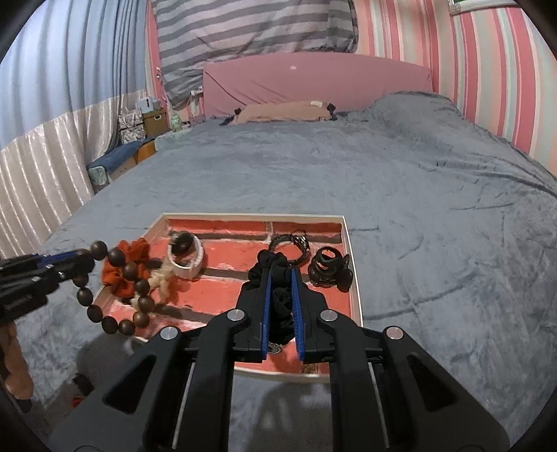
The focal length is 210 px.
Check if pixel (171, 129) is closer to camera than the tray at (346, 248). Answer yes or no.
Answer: no
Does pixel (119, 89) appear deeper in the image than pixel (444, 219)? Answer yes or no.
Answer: yes
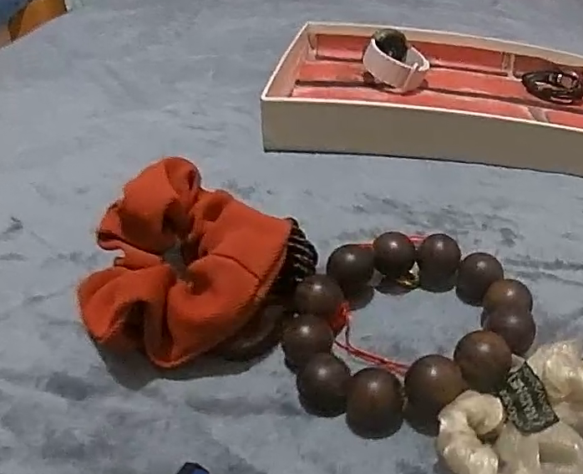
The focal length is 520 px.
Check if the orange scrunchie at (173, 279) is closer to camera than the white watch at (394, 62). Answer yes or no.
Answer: yes
